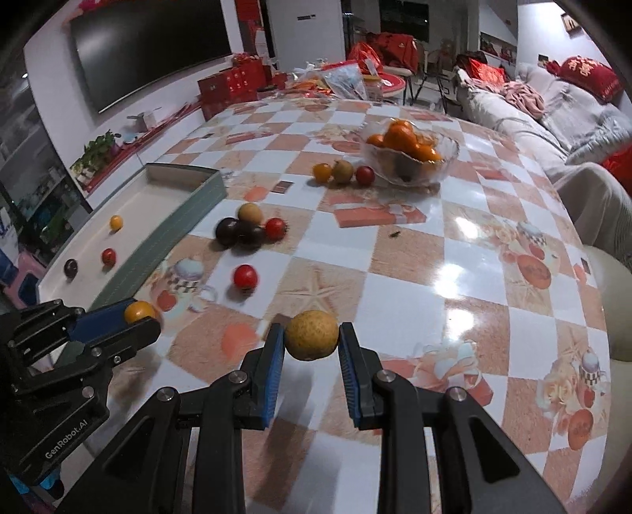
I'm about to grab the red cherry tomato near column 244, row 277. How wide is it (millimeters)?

20 mm.

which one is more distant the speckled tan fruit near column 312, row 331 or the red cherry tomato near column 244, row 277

The red cherry tomato.

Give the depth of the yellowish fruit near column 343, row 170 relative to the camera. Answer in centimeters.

25 cm.

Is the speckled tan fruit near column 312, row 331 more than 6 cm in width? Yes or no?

No.

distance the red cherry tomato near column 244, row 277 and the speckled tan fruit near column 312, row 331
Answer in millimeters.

94 mm.

